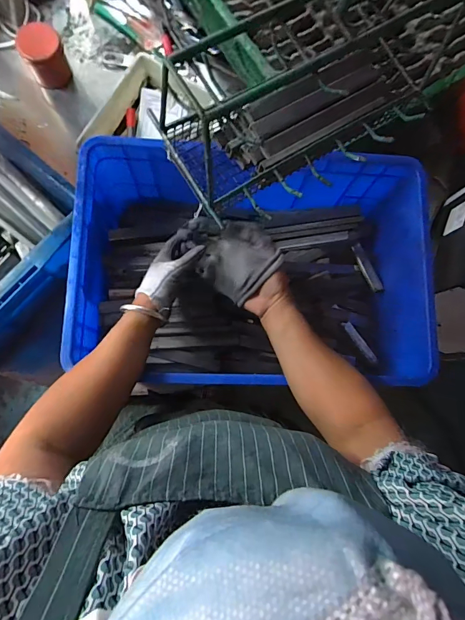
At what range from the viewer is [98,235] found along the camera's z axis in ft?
2.030

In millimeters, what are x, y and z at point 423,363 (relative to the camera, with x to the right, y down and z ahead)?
(273, 77, 535)

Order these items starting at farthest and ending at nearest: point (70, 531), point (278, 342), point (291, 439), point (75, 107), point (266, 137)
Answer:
1. point (75, 107)
2. point (278, 342)
3. point (266, 137)
4. point (291, 439)
5. point (70, 531)

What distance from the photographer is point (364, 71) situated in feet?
1.531

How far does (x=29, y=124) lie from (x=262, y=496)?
32.49 inches

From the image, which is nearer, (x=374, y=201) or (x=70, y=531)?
(x=70, y=531)

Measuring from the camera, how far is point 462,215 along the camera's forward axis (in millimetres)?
715

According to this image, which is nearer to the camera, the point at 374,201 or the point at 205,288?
the point at 205,288

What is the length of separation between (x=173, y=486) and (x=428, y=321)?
0.434 meters

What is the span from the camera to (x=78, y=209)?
0.542 metres

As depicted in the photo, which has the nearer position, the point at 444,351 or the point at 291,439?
the point at 291,439

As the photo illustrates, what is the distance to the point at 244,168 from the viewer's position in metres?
0.467

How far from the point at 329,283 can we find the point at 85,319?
0.397 metres

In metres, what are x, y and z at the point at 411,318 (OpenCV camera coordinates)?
(0.279, 0.013, 0.586)

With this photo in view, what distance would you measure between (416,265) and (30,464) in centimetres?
56.4

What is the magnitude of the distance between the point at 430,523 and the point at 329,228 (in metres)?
0.518

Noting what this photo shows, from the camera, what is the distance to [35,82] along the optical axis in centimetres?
75.0

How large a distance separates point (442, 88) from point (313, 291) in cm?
48.9

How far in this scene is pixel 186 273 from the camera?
0.607 metres

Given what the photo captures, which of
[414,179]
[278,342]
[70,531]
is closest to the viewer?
[70,531]

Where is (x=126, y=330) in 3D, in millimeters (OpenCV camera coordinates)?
(-133, 26, 478)

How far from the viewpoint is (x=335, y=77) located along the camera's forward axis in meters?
0.471

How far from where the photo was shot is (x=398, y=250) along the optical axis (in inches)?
24.95
